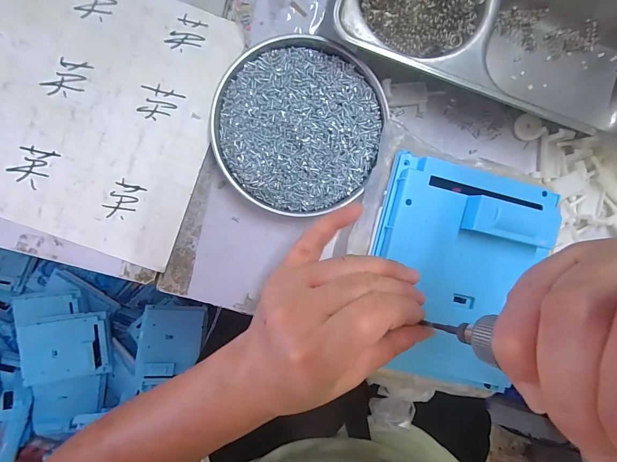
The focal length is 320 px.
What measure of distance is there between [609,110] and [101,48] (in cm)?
43.4

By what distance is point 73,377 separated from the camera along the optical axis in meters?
0.675

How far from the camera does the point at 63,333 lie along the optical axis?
66.5 cm

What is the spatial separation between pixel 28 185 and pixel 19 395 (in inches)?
26.05

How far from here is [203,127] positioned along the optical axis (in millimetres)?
260

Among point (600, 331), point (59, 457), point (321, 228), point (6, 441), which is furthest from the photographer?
point (6, 441)

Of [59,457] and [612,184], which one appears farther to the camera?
[612,184]

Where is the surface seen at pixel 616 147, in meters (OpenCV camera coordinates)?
(0.258, -0.070, 0.270)

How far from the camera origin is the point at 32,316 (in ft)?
2.268

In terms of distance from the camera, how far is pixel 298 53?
0.835 feet

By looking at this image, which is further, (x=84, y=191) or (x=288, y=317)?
(x=84, y=191)

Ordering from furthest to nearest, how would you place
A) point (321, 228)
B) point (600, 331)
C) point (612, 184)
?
point (612, 184)
point (321, 228)
point (600, 331)

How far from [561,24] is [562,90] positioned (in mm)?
53

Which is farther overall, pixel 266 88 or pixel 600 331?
pixel 266 88

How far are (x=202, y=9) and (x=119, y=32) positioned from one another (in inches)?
2.69

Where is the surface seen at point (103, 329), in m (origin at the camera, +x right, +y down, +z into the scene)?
(-0.435, 0.210, 0.686)

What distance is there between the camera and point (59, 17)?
0.255 m

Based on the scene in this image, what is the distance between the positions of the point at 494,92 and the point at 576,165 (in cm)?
11.0

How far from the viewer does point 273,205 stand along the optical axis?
26.6 centimetres

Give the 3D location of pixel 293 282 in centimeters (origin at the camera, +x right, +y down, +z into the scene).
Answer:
(-0.8, 2.9, 18.3)

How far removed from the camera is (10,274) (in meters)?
0.764

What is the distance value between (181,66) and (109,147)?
0.088m

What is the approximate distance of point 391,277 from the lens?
0.643 feet
